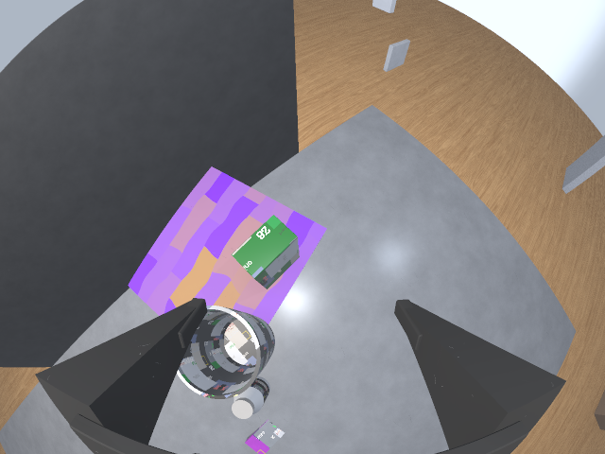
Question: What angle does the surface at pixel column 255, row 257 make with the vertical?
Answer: 90°

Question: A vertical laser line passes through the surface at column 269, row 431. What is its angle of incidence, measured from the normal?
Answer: 25°

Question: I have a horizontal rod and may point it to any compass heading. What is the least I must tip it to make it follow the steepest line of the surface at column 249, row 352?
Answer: 0°

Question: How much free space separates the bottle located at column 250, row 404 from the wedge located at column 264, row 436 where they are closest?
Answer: 4.6 cm

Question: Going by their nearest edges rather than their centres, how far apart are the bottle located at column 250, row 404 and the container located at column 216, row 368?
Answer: 1.5 cm

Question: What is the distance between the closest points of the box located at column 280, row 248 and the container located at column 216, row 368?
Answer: 5.0 cm

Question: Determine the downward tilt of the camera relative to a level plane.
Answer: 69°

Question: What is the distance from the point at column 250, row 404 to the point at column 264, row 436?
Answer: 15.6 cm

